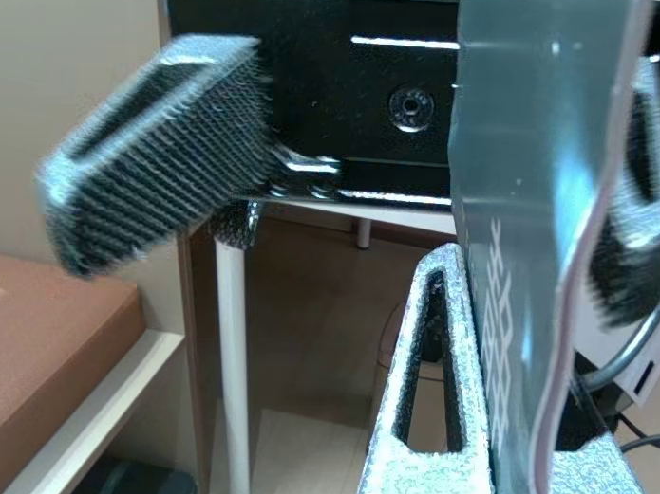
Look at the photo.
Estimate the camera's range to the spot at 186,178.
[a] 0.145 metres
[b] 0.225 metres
a
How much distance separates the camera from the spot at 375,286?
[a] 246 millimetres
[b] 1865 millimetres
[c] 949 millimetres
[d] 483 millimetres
b
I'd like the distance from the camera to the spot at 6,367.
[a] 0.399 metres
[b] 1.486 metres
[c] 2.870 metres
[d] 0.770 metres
d
